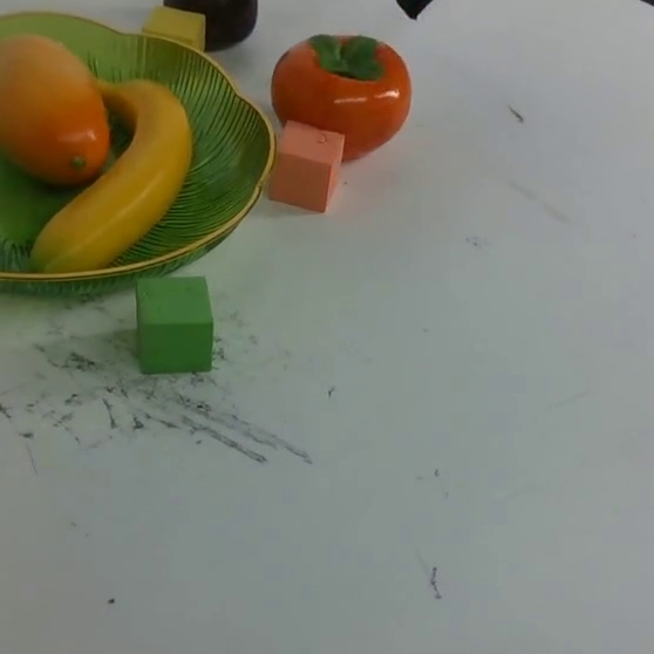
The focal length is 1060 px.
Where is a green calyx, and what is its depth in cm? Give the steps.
Location: (346, 55)
Edge pixels: (318, 58), (377, 58)
Apparent span = 377 - 318 = 59 px
Real span ≈ 3.6 cm
Depth = focal length · real span / apparent span = 1060 · 3.6 / 59 = 64.7 cm
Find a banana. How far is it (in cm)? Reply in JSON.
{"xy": [122, 205], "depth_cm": 54.5}
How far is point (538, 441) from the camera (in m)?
0.535
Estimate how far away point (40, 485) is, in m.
0.477
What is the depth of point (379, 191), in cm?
65.2
